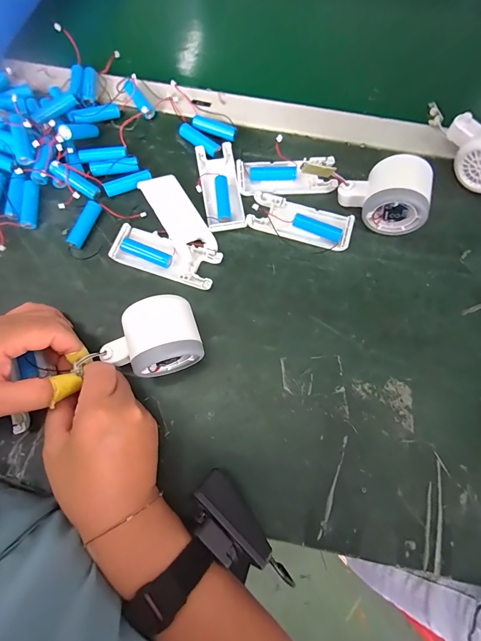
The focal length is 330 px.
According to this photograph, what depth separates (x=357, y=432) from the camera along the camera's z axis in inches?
11.35

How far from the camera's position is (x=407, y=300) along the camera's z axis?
324 millimetres

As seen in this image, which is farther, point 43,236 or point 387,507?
point 43,236

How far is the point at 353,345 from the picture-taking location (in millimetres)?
310

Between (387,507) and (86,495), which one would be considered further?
(387,507)

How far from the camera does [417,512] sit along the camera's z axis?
0.873ft

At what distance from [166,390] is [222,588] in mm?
152

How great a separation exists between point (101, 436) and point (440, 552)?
275 mm

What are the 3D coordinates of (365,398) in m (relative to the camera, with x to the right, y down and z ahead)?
(0.113, 0.070, 0.297)

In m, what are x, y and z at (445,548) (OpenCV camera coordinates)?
(0.162, 0.181, 0.258)

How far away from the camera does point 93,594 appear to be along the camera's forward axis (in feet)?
0.666

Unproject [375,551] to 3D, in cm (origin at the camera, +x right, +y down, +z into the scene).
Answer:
(10.8, 18.4, 26.1)

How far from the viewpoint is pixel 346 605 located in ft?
2.749

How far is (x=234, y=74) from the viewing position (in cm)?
63.8

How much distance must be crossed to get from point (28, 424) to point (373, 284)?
0.341m

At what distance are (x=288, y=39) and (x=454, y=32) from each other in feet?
0.917

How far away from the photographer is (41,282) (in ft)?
1.084

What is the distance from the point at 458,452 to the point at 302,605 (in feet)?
2.690

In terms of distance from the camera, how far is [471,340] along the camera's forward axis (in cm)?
31.0

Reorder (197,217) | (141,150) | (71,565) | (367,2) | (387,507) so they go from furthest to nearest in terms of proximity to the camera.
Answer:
(367,2) > (141,150) > (197,217) > (387,507) > (71,565)

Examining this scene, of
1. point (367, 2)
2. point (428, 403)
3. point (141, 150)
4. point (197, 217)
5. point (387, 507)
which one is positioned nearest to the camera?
point (387, 507)

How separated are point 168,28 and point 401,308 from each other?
59.6 cm

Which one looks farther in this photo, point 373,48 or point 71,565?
point 373,48
